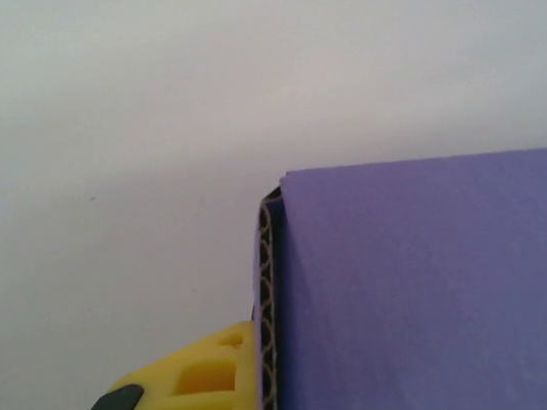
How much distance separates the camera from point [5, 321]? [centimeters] 13.0
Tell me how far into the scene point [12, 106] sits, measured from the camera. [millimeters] 172
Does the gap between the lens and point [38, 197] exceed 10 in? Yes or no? No.
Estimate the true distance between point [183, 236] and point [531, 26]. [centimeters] 26.9
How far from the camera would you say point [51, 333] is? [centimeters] 13.0
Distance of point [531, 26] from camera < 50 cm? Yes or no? Yes.
